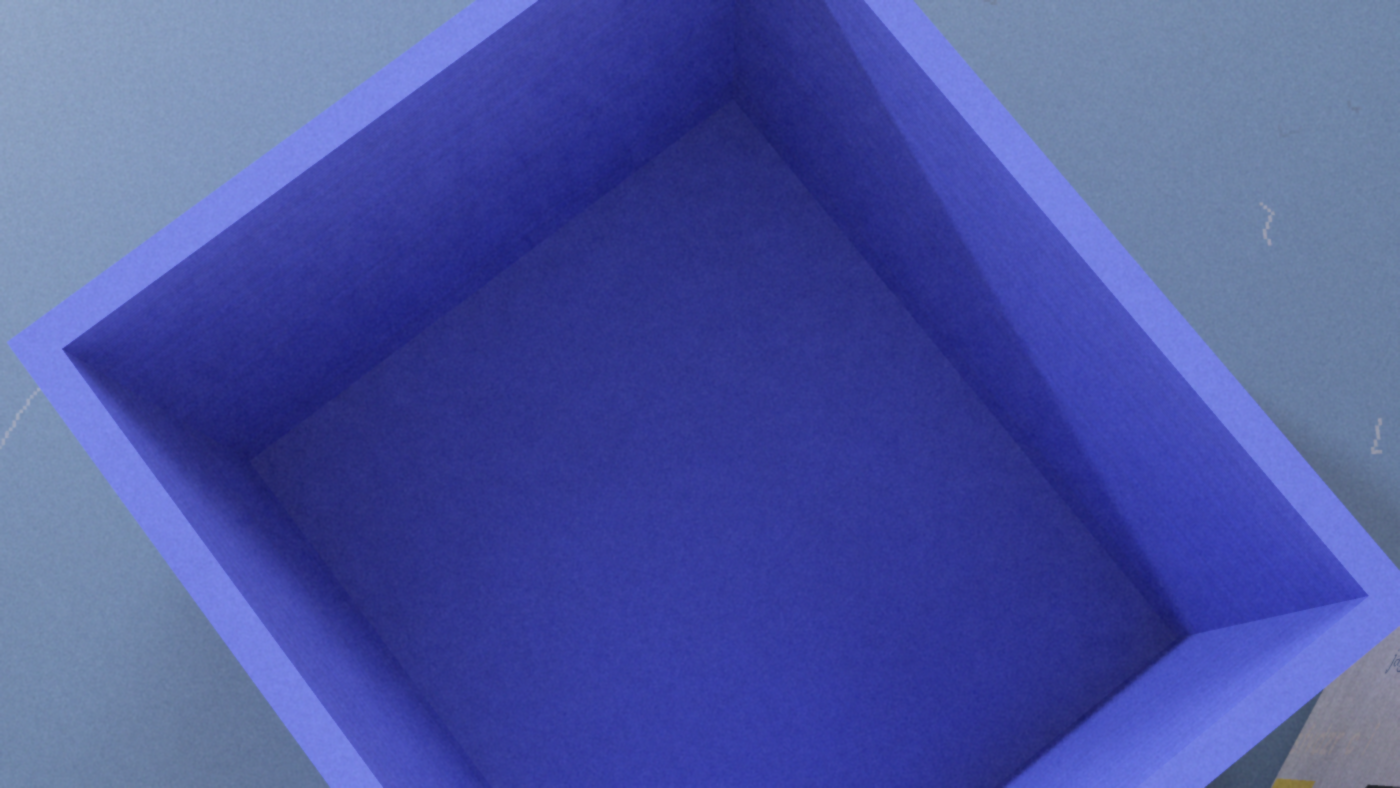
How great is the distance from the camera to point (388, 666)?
258 mm

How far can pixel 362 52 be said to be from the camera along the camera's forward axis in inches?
11.50

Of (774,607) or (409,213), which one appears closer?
(409,213)

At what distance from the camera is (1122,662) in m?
0.271

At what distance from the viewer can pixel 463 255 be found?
0.862 feet

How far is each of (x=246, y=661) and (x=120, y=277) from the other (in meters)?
0.044

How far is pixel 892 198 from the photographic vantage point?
24.7 centimetres

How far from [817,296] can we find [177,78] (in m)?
0.107

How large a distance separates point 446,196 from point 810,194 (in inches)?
2.68

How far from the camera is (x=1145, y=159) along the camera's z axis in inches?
11.33

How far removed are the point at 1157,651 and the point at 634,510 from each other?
0.080m

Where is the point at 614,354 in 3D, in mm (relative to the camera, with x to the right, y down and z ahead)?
(-13, -6, 280)

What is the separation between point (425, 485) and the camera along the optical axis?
27.6cm

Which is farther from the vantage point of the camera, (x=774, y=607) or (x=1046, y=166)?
(x=774, y=607)

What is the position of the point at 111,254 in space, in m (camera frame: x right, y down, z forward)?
(-0.091, -0.022, 0.286)

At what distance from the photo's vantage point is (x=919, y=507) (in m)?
0.275

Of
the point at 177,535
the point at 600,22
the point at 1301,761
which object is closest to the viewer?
the point at 177,535

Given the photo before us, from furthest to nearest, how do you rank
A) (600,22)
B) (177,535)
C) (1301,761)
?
(1301,761) > (600,22) > (177,535)

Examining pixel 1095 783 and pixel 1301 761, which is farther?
pixel 1301 761

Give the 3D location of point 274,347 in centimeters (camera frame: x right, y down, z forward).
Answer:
(-5.6, -0.6, 24.2)

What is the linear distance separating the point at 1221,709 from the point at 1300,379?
0.333 ft

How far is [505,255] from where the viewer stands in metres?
0.276
